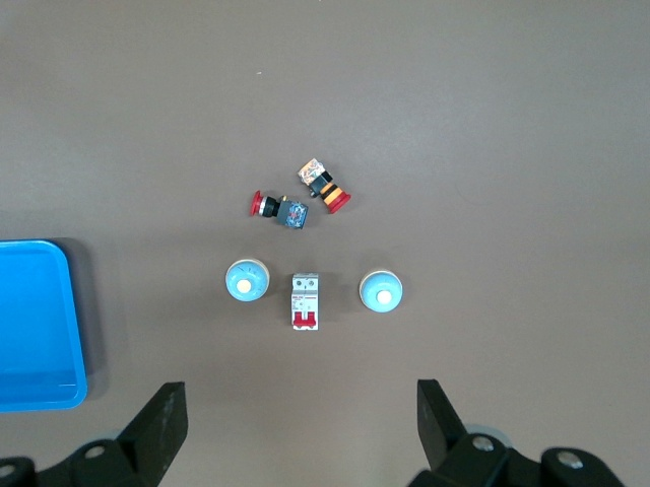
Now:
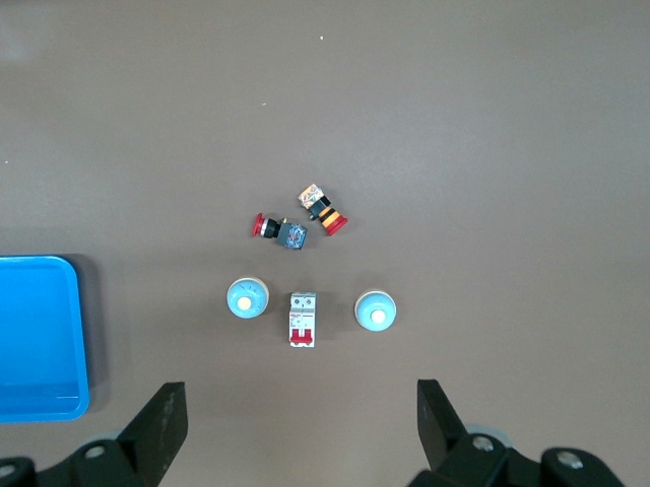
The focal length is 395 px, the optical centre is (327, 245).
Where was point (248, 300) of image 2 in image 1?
[248, 283]
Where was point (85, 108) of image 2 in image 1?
[67, 80]
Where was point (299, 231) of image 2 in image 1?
[299, 209]
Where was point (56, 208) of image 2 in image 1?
[42, 189]
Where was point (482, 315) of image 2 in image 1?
[493, 293]
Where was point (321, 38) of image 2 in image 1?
[319, 1]
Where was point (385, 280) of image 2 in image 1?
[391, 259]
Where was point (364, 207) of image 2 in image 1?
[367, 182]
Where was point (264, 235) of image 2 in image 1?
[263, 214]
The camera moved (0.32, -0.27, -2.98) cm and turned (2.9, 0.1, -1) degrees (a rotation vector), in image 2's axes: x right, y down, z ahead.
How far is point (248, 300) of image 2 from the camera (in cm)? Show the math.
In image 1: (248, 283)
Lens distortion: small
With the camera's turn undone = (248, 283) rotated by (-2.9, -0.1, 1) degrees = (246, 302)
Shift in x = 246 - 248 = -2 px, too small to triangulate
Estimated depth ≈ 57.9 cm
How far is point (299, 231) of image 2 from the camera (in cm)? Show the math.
In image 1: (299, 209)
Lens distortion: small
With the camera's turn undone = (299, 209) rotated by (-2.9, -0.1, 1) degrees = (299, 229)
Shift in y = 229 - 231 = -2 px, too small to triangulate
Estimated depth ≈ 58.1 cm
